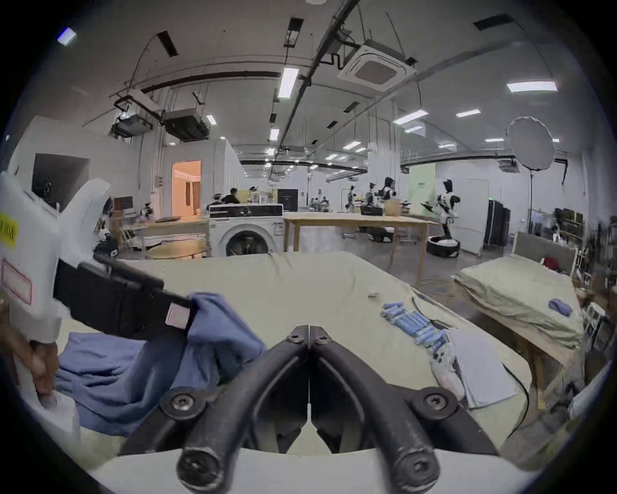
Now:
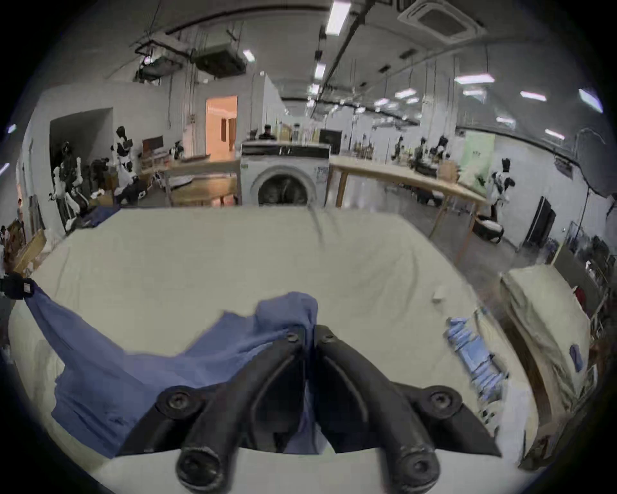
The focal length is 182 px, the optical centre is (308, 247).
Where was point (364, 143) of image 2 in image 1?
[320, 197]
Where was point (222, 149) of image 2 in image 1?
[187, 213]
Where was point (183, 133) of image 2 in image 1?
[151, 195]
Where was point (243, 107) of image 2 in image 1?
[206, 172]
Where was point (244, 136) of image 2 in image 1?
[209, 200]
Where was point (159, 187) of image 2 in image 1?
[130, 248]
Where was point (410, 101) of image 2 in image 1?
[357, 151]
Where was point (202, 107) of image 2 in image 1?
[169, 170]
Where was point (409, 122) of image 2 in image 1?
[359, 170]
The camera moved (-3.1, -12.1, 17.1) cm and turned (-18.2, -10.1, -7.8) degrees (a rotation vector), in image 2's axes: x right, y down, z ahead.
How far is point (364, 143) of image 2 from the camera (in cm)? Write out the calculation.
In image 1: (320, 197)
Lens distortion: too large to triangulate
Depth by eye ≈ 650.9 cm
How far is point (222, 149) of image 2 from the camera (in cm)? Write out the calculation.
In image 1: (187, 213)
Lens distortion: too large to triangulate
Depth by eye ≈ 550.9 cm
